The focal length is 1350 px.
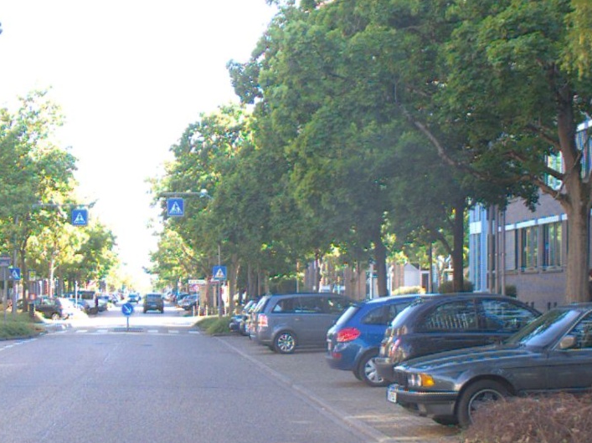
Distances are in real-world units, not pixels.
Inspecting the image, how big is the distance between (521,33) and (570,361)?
43.9ft

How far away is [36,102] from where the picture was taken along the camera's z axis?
7546 cm

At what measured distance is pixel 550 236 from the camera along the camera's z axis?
65026 millimetres

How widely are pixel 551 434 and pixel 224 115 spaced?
67093 mm

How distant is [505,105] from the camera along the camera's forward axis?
32.8 m

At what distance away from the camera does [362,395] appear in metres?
21.5

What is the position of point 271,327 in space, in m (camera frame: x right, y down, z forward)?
(-0.68, 2.80, 37.50)

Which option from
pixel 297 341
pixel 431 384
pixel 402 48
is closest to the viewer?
pixel 431 384

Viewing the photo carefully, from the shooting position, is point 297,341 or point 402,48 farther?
point 297,341

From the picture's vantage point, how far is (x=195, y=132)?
7984 cm

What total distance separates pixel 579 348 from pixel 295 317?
891 inches

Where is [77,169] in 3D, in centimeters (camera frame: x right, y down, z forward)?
(-1223, -280, 7522)

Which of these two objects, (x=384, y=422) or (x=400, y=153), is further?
(x=400, y=153)

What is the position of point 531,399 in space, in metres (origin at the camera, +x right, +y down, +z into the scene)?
(2.26, 1.65, 13.23)

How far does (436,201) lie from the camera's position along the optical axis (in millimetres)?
43378

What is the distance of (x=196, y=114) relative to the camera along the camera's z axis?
78.7 meters

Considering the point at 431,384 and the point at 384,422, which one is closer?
the point at 431,384

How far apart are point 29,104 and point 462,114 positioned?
4776cm

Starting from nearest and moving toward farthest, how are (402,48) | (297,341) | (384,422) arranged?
(384,422) < (402,48) < (297,341)

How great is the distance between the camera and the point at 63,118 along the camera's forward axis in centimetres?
7434

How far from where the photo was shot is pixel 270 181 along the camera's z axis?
53.0m

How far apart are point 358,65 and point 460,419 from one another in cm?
1500

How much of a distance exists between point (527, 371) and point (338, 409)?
4569mm
